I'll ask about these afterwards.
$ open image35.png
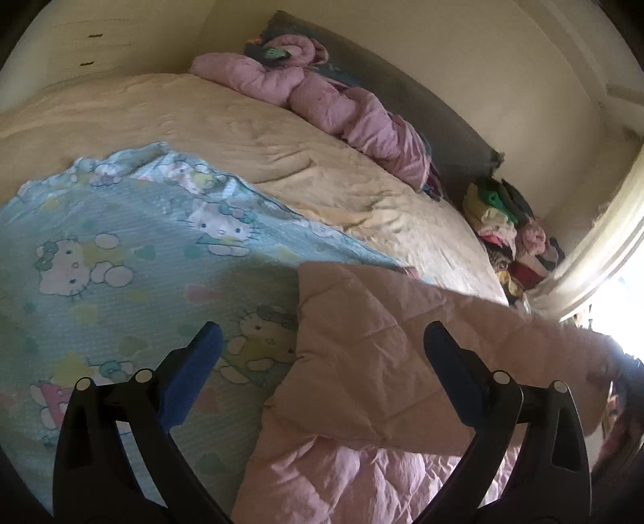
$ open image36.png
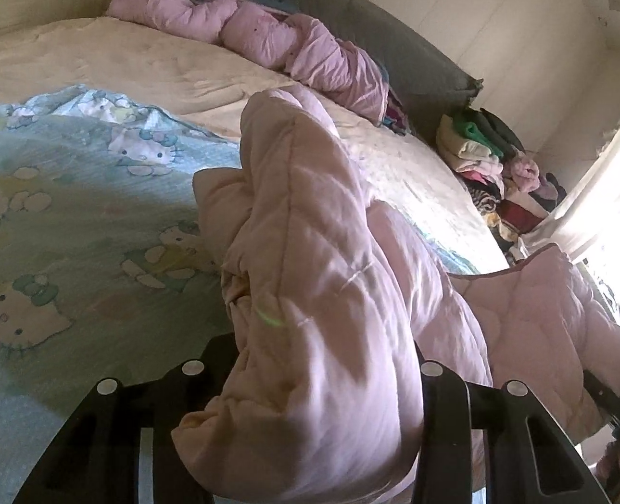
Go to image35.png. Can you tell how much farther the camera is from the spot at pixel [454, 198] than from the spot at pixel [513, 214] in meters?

0.4

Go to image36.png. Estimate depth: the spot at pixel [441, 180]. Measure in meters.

1.2

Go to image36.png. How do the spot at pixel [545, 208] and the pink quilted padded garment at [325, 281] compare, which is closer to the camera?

pink quilted padded garment at [325, 281]

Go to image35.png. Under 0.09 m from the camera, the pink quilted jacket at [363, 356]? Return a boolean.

false

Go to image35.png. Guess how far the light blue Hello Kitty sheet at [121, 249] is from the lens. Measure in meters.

0.2

